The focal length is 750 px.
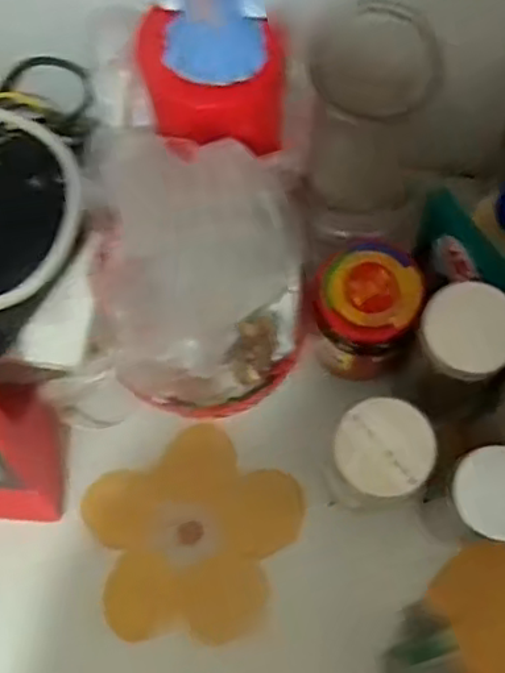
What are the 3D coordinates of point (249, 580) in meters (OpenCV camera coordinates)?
(-0.002, 0.182, 0.554)

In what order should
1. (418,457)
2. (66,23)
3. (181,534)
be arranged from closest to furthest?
(418,457) < (181,534) < (66,23)

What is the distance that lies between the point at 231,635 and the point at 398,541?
14.2 centimetres

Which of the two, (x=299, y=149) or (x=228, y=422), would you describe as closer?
(x=299, y=149)

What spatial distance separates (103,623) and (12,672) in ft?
0.231

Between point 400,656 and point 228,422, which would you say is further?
point 228,422

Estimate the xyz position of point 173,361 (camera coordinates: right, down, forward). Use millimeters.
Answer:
(-43, 14, 419)

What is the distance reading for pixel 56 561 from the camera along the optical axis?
0.554 metres

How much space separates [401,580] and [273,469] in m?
0.124

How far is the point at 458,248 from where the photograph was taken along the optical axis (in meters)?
0.482

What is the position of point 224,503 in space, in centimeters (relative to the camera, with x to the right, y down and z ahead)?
(-2.1, 12.6, 56.3)

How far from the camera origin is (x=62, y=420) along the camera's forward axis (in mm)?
581

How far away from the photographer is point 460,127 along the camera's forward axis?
527 mm

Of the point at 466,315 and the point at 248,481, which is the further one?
the point at 248,481

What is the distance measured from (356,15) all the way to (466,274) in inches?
6.81

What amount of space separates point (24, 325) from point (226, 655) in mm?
280

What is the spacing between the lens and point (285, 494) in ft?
1.831

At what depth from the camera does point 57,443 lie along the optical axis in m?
0.576

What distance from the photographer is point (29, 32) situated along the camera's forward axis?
0.673 meters

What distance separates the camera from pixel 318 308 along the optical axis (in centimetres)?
49.8

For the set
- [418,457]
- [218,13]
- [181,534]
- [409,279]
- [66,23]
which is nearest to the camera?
[218,13]

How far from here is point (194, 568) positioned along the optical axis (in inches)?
21.96

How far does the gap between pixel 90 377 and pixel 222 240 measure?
141 millimetres
